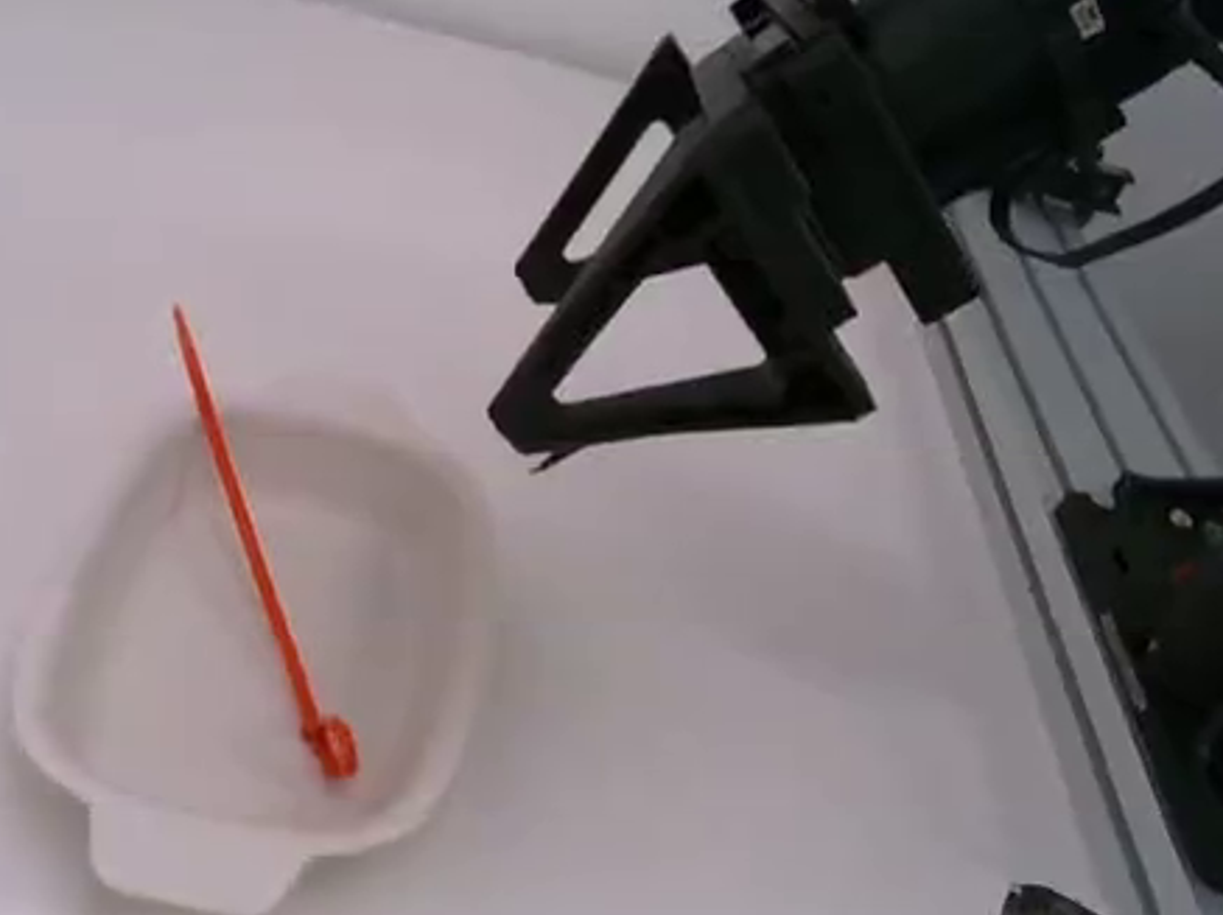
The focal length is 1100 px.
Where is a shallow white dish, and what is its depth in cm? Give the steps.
Position in the image: (155, 706)
Endpoints: (43, 613), (475, 707)
Size in pixels = √((475 − 43)² + (707 − 613)²) = 442 px
Actual size ≈ 14.6 cm
Distance from the camera = focal length × actual size ÷ size in pixels = 1100 × 14.6 ÷ 442 = 36.3 cm
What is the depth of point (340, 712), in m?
0.397
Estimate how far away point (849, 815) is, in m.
0.416
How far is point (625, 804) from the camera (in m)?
0.399
